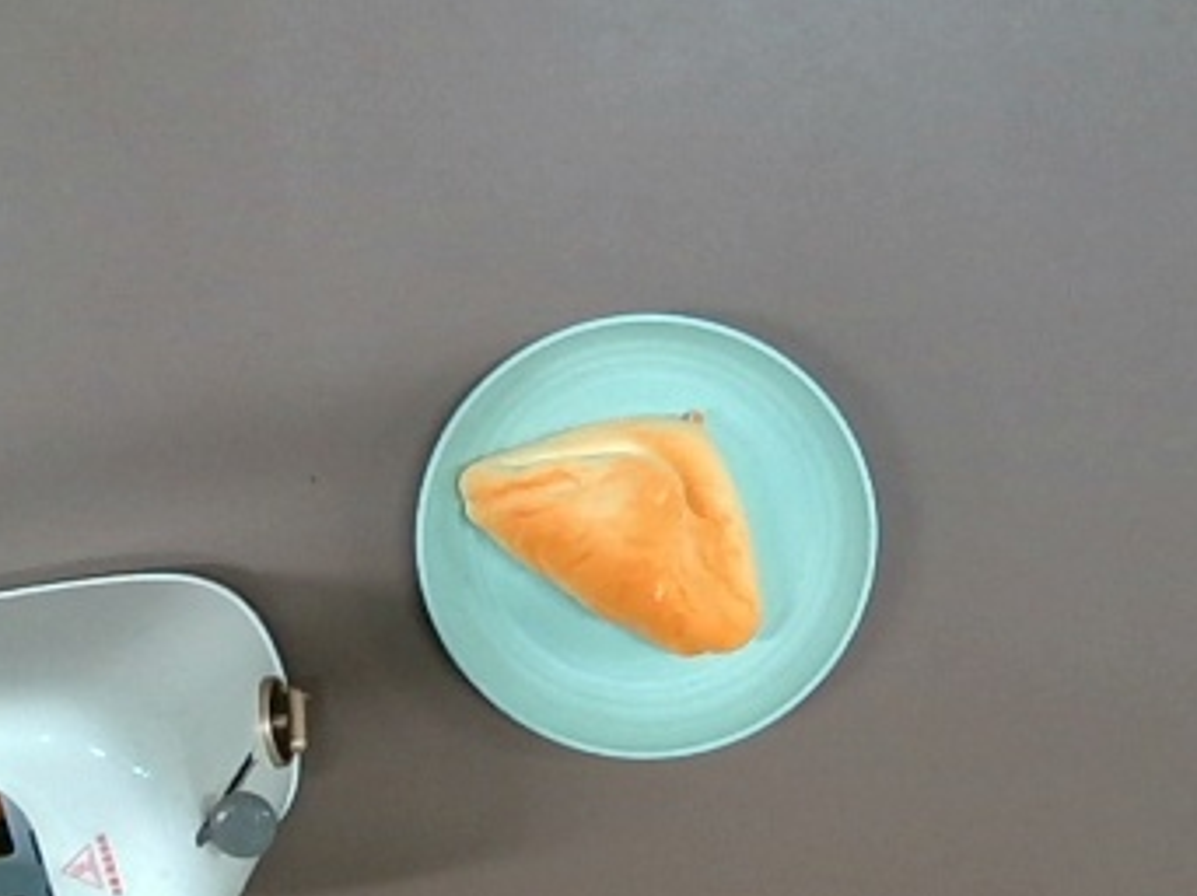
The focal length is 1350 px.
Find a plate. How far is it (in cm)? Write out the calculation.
Pixel: (568, 673)
Endpoints: (418, 537), (876, 537)
Size in pixels = 876 − 418 = 458 px
True size ≈ 20.1 cm
Distance = focal length × true size / size in pixels = 1350 × 20.1 / 458 = 59.2 cm
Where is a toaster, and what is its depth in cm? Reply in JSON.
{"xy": [127, 715], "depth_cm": 47.8}
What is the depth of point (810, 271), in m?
0.585
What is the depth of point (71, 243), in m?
0.584
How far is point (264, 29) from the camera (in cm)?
56.5
